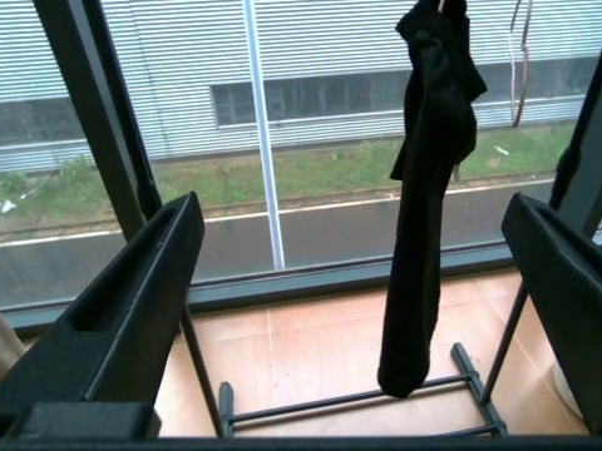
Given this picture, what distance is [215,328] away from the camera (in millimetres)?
1465

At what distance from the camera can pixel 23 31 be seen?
1001 mm

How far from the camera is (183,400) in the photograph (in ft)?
4.187

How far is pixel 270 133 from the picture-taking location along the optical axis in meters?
1.241

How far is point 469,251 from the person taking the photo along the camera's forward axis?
1550mm

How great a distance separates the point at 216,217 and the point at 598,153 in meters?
1.349

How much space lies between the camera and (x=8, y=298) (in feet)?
4.609

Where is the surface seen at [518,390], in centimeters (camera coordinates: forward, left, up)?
(122.5, -67.6, -51.4)

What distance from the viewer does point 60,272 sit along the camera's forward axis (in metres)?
1.371

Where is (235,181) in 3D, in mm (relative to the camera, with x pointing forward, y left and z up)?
(1319, 208, 142)

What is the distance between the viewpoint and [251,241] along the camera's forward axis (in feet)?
4.816

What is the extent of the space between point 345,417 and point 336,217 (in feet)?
2.109

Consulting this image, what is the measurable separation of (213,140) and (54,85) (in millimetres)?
415

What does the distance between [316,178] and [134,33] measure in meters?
0.640

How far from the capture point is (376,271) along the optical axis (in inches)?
59.95

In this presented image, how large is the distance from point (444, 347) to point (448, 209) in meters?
0.480

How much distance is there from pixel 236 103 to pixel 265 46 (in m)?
0.176

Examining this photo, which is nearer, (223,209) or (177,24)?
(177,24)

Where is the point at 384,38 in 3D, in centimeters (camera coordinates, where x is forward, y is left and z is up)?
(109.9, -22.7, 51.1)

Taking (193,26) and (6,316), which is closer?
(193,26)
